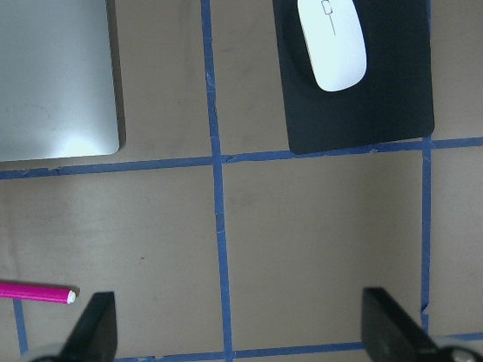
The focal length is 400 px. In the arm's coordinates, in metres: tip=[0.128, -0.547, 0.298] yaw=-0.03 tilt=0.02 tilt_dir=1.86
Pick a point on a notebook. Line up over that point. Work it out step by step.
Notebook: at (14, 58)
Spot straight below the gripper: (219, 184)
Gap right in the picture: about -0.220 m
Gap up in the picture: about 0.142 m
Picture right, in the arm's axes = (cos(yaw), sin(yaw)) = (cos(-0.03), sin(-0.03)) = (1.000, -0.030)
Picture up, in the arm's axes = (-sin(yaw), cos(yaw)) = (0.030, 1.000)
Move = gap right * picture right + gap up * picture up = -0.220 * (1.000, -0.030) + 0.142 * (0.030, 1.000) = (-0.216, 0.149) m
Goal = tip + move = (0.128, -0.547) + (-0.216, 0.149) = (-0.088, -0.398) m
Distance to move = sqrt((-0.216)^2 + 0.149^2) = 0.262 m
Lined up before moving (within 0.02 m)? 0.262 >= 0.02, so no
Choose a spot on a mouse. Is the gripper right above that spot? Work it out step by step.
Mouse: at (331, 36)
Spot straight below the gripper: (219, 184)
Gap right in the picture: about 0.115 m
Gap up in the picture: about 0.157 m
Picture right, in the arm's axes = (cos(yaw), sin(yaw)) = (cos(-0.03), sin(-0.03)) = (1.000, -0.030)
Picture up, in the arm's axes = (-sin(yaw), cos(yaw)) = (0.030, 1.000)
Move = gap right * picture right + gap up * picture up = 0.115 * (1.000, -0.030) + 0.157 * (0.030, 1.000) = (0.120, 0.154) m
Goal = tip + move = (0.128, -0.547) + (0.120, 0.154) = (0.248, -0.393) m
Distance to move = sqrt(0.120^2 + 0.154^2) = 0.195 m
Lined up (within 0.02 m)? 0.195 >= 0.02, so no
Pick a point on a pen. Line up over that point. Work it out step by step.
Pen: at (17, 291)
Spot straight below the gripper: (219, 184)
Gap right in the picture: about -0.236 m
Gap up in the picture: about -0.122 m
Picture right, in the arm's axes = (cos(yaw), sin(yaw)) = (cos(-0.03), sin(-0.03)) = (1.000, -0.030)
Picture up, in the arm's axes = (-sin(yaw), cos(yaw)) = (0.030, 1.000)
Move = gap right * picture right + gap up * picture up = -0.236 * (1.000, -0.030) + (-0.122) * (0.030, 1.000) = (-0.240, -0.115) m
Goal = tip + move = (0.128, -0.547) + (-0.240, -0.115) = (-0.112, -0.662) m
Distance to move = sqrt((-0.240)^2 + (-0.115)^2) = 0.266 m
Lined up before moving (within 0.02 m)? 0.266 >= 0.02, so no
